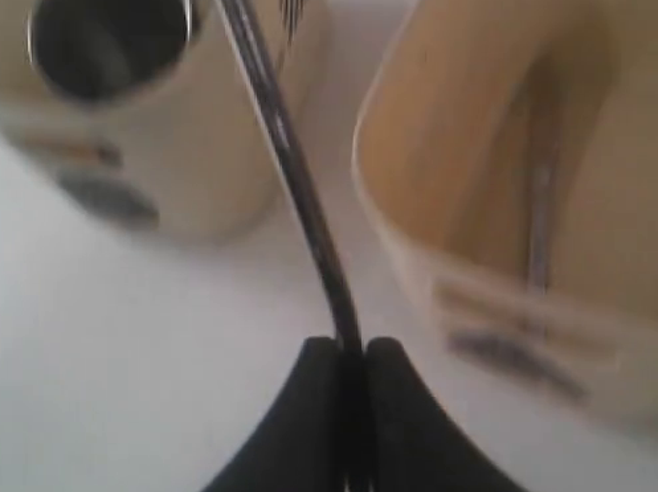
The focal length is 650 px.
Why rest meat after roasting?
Resting helps the meat keep its juices when it is cut.
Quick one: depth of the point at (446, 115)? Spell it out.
thirty-nine centimetres
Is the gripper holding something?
Yes, it is holding a long, thin, shiny object.
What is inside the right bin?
A long, thin utensil handle
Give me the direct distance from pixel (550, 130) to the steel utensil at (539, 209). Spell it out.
seven centimetres
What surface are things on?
A plain whitish surface
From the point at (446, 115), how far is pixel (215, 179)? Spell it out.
fifteen centimetres
